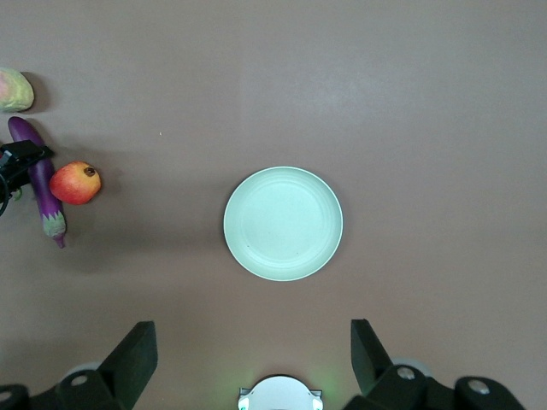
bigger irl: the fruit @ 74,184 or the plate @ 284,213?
the plate

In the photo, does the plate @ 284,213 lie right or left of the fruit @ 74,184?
right

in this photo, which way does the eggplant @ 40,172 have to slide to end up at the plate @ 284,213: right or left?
right

